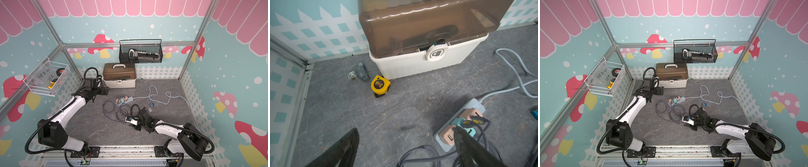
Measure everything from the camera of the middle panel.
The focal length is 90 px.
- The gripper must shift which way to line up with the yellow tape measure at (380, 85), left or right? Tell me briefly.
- Looks like left.
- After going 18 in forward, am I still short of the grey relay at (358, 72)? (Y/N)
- N
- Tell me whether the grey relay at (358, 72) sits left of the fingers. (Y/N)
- Y
